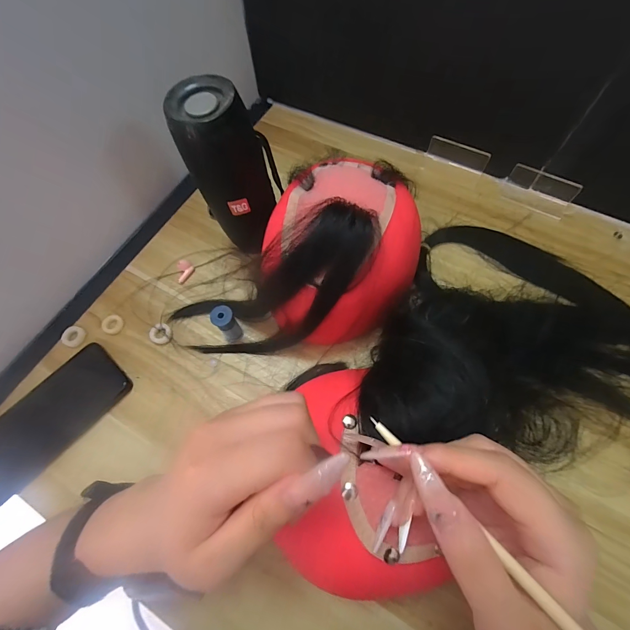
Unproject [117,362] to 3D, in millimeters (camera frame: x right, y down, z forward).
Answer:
(-222, 54, 363)

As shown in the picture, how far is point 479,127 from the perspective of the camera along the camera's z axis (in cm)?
58.9

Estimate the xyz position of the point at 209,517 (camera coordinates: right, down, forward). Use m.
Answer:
(-0.044, 0.084, 0.135)

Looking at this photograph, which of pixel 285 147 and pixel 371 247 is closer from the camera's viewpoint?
pixel 371 247

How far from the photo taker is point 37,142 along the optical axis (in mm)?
259

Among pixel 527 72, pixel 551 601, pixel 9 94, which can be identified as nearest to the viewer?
pixel 551 601

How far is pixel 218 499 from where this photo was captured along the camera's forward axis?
13.3 cm

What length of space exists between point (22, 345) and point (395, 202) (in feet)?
1.43

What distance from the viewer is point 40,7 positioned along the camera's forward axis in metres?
0.24

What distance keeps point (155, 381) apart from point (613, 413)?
46.7cm

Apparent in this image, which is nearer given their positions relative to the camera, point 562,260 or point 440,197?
point 562,260

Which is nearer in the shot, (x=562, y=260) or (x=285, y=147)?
(x=562, y=260)

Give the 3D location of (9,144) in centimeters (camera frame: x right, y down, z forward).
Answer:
(-21.8, -12.2, 23.1)

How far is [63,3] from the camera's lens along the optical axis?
26.3 centimetres

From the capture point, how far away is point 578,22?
0.47 meters

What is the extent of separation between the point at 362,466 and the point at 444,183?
1.326ft

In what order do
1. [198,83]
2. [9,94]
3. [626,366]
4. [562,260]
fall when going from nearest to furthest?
[9,94]
[198,83]
[626,366]
[562,260]

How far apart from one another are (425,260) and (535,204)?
17.7cm

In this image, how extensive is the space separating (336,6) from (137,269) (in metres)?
0.51

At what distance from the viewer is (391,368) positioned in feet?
0.78

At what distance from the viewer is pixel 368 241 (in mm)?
271

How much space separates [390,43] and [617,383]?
23.89 inches

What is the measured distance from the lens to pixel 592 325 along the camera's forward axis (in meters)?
0.34
